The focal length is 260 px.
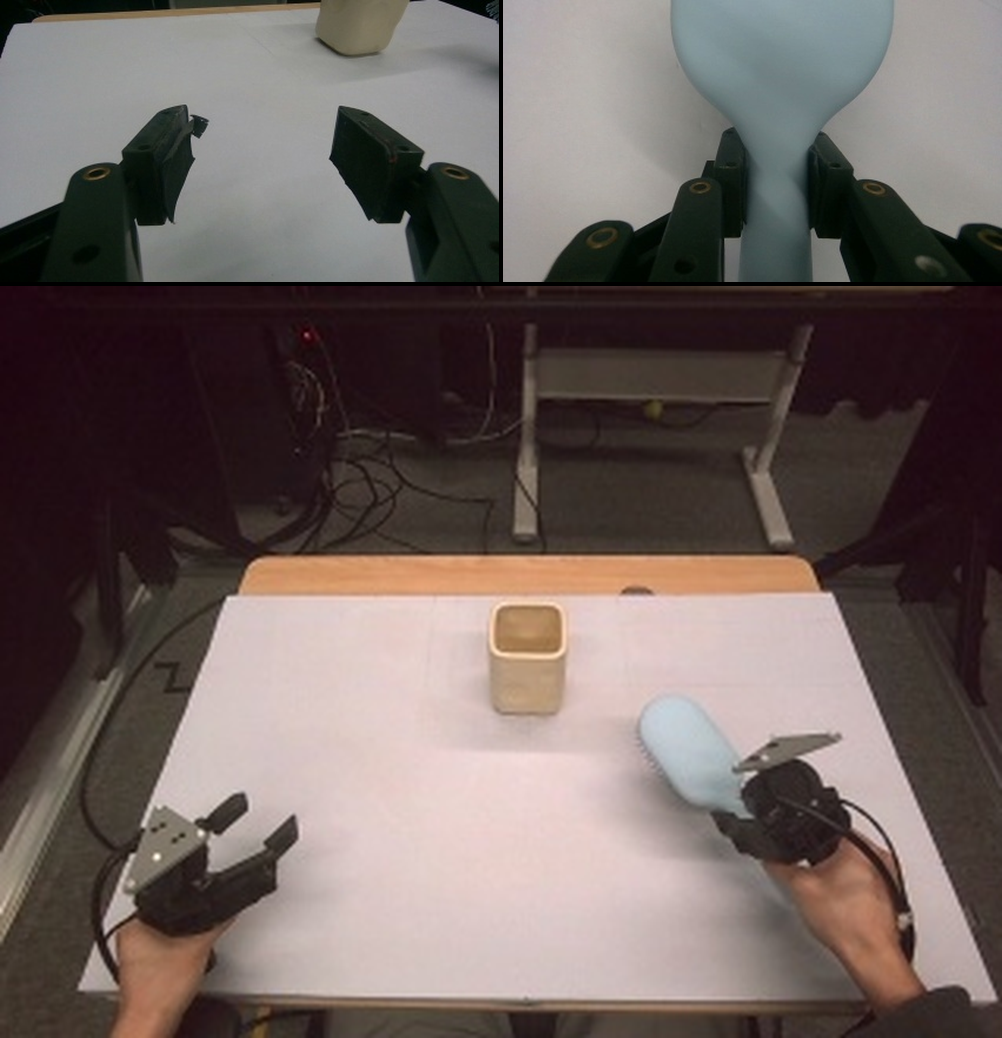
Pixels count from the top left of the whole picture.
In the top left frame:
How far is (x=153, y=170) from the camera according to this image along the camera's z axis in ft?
0.25

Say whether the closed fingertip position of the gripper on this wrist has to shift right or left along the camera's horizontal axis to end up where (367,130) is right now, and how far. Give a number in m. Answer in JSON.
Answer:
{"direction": "right", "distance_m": 0.036}

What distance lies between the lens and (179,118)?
99mm

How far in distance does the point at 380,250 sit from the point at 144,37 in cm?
33.9

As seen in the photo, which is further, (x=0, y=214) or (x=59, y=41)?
(x=59, y=41)

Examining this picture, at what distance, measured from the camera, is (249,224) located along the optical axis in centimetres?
14.7

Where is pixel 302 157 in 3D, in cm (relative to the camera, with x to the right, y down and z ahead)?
(3.9, 1.2, 19.0)

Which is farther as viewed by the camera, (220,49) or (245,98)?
(220,49)

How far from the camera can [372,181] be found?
0.09 m

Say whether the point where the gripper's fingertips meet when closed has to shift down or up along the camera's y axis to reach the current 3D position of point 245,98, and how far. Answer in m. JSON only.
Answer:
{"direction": "up", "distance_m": 0.036}

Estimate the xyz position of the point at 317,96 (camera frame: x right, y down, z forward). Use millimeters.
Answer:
(67, -44, 254)

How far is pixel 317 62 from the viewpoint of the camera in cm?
31.0

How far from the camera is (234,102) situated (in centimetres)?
23.5

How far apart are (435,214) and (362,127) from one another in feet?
0.12

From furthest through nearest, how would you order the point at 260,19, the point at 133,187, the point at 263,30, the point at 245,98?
the point at 260,19 > the point at 263,30 > the point at 245,98 > the point at 133,187

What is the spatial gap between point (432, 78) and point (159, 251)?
13.69 inches

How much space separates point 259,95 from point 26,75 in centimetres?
22.2

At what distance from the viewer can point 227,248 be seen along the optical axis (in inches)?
5.36

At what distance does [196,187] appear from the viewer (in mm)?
163

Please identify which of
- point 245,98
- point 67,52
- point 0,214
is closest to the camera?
point 0,214

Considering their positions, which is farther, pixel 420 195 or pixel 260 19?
pixel 260 19

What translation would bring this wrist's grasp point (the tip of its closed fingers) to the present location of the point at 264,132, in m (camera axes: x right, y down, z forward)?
(0.007, -0.003, 0.101)

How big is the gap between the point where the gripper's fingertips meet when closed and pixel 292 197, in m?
0.07

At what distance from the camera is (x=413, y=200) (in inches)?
3.06

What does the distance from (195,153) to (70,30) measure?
0.28 m

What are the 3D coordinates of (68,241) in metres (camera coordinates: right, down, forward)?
(-0.037, 0.020, 0.052)

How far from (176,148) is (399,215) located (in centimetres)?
7.9
